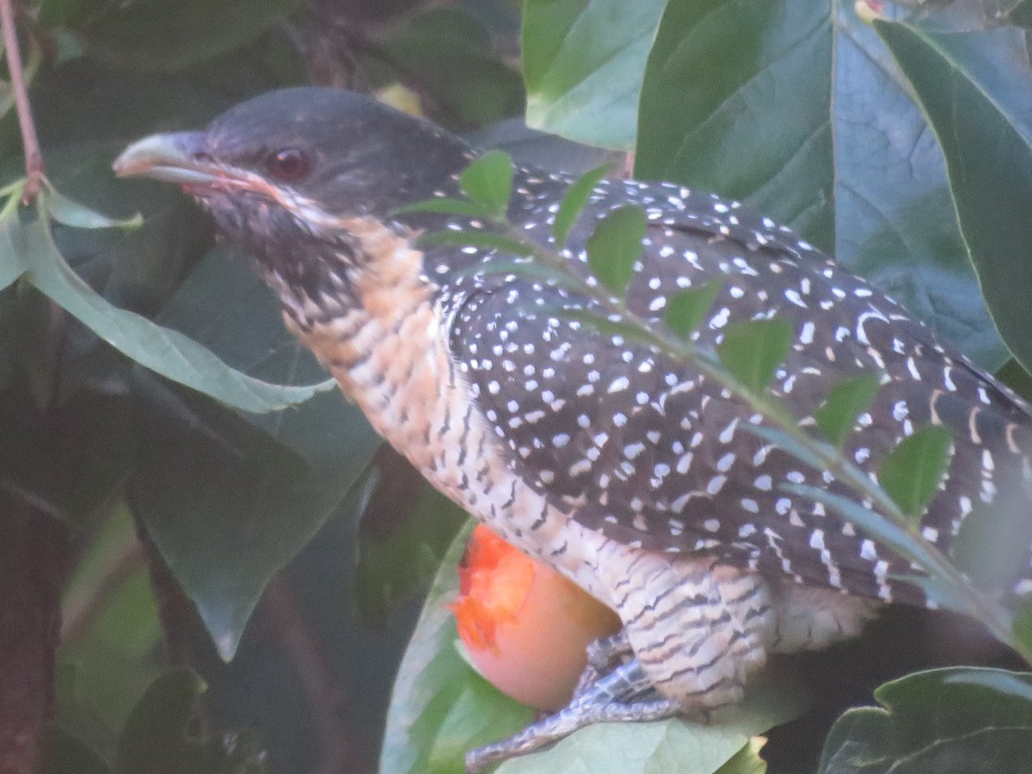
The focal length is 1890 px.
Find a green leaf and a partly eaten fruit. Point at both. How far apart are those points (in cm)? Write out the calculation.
Green leaf: pixel (236, 458), depth ≈ 46.6 cm
Partly eaten fruit: pixel (525, 623), depth ≈ 43.3 cm
Difference across the image ≈ 8.0 cm
Depth difference = 46.6 - 43.3 = 3.3 cm
Straight-line distance = √(difference across the image² + depth difference²) = √(8.0² + 3.3²) = 8.7 cm
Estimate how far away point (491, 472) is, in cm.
42.1
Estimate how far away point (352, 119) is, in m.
0.436
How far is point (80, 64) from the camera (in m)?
0.502
